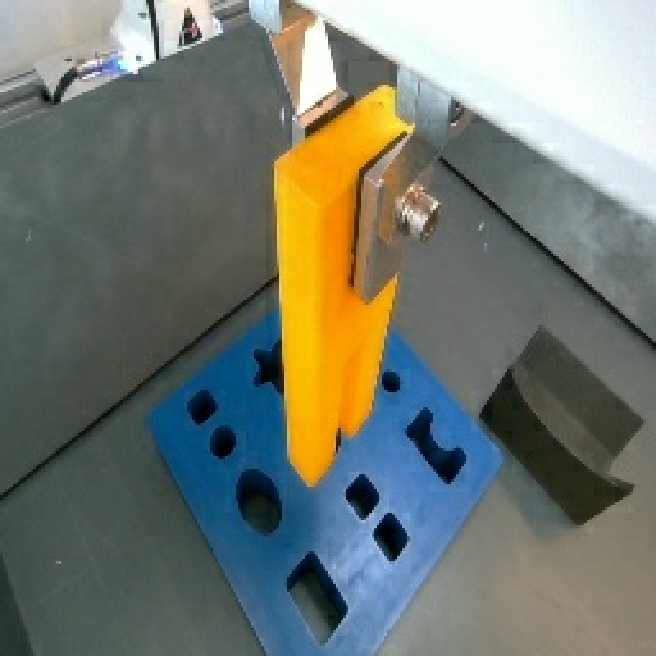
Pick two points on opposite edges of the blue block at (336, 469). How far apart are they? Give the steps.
Actual size ≈ 22.6 cm
Edges: (222, 564), (439, 385)
Apparent size = sqrt((439 - 222)^2 + (564 - 385)^2) = 281 px
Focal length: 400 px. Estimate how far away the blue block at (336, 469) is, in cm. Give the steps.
Distance from the camera = focal length * actual size / apparent size = 400 * 22.6 / 281 = 32.2 cm
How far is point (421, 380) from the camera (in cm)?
38.9
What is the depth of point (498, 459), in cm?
35.7
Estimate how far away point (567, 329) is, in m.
0.494
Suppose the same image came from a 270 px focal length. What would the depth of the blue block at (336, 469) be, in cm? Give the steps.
Distance from the camera = focal length * actual size / apparent size = 270 * 22.6 / 281 = 21.7 cm
